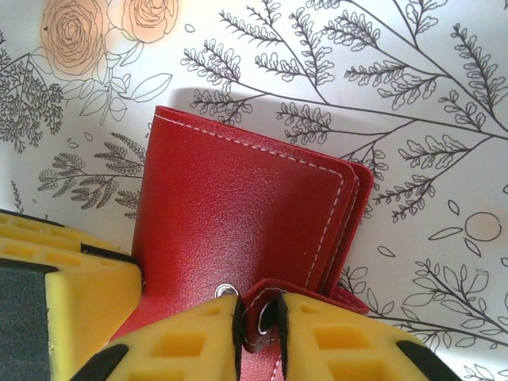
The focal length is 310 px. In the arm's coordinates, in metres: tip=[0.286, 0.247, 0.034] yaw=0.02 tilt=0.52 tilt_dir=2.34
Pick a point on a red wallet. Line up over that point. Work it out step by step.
Red wallet: pixel (252, 213)
Where the gripper would land: (260, 308)
Error right in the picture ~ -0.003 m
Error up in the picture ~ 0.028 m
Picture right, in the arm's axes = (cos(yaw), sin(yaw)) = (cos(0.02), sin(0.02)) = (1.000, 0.020)
Picture up, in the arm's axes = (-sin(yaw), cos(yaw)) = (-0.020, 1.000)
Move = error right * picture right + error up * picture up = -0.003 * (1.000, 0.020) + 0.028 * (-0.020, 1.000) = (-0.004, 0.028) m
Target = tip + move = (0.286, 0.247) + (-0.004, 0.028) = (0.282, 0.275) m
Distance to move = sqrt((-0.004)**2 + 0.028**2) = 0.028 m
Already lined up (within 0.02 m)? 0.028 >= 0.02, so no
